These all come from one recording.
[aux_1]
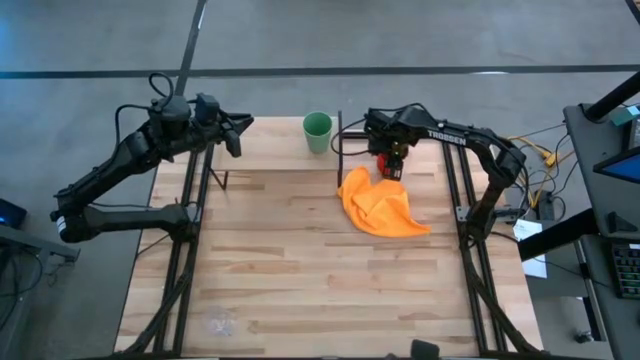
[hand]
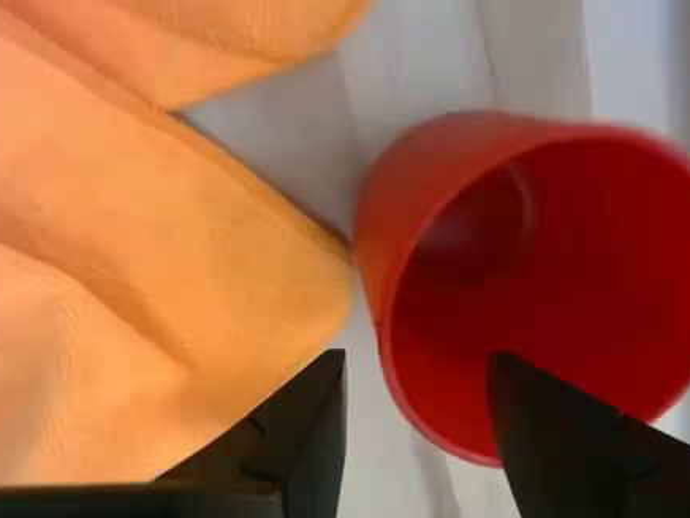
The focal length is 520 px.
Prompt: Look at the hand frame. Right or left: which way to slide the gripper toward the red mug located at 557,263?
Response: right

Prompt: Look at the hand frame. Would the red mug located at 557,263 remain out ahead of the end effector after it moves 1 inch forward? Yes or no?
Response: yes

